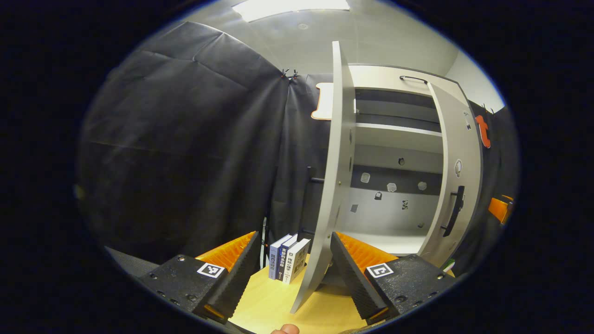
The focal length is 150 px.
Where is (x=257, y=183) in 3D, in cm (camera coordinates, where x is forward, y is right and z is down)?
(71.5, -19.0, 8.0)

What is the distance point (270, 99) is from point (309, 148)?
1.273 feet

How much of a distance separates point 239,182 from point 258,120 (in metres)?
0.35

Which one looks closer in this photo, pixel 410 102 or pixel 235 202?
pixel 410 102

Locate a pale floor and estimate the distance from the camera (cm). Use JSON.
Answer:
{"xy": [394, 241], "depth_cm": 40.3}

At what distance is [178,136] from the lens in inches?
13.58

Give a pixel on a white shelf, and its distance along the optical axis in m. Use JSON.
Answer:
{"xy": [397, 130], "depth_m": 0.379}

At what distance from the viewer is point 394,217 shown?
539 millimetres

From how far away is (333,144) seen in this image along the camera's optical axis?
178 mm

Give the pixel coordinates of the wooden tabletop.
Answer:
(274, 301)

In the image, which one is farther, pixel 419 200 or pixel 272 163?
pixel 272 163

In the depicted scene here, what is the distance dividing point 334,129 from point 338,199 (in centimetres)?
11.5

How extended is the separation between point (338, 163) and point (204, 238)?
0.56 meters

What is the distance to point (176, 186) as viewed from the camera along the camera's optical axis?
0.35m

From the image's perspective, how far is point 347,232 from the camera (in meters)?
0.52

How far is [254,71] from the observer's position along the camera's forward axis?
1.886 ft

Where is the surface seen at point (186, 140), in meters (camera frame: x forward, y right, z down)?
(0.373, -0.350, -0.104)

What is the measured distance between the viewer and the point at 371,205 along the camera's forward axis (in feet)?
1.96

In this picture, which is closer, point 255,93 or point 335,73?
point 335,73

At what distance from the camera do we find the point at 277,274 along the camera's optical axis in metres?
0.53
